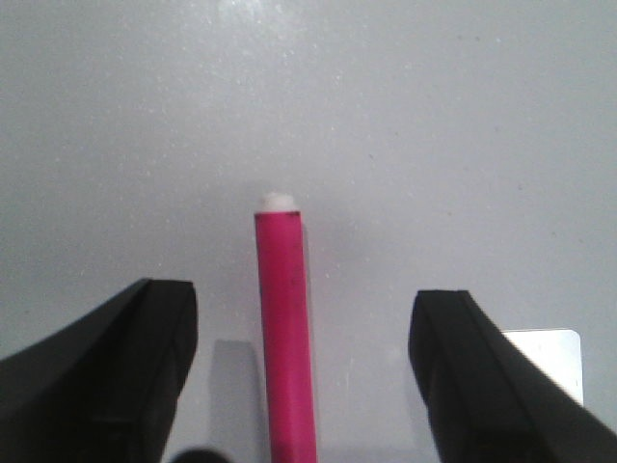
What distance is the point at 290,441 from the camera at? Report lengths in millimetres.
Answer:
Close to 153 millimetres.
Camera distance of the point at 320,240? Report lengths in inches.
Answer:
About 6.6 inches.
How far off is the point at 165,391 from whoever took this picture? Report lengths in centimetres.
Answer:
Close to 8.5 centimetres.
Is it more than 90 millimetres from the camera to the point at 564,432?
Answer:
No.
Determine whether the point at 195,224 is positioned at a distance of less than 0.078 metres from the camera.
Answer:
No.
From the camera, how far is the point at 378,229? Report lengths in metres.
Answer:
About 0.168 metres from the camera.
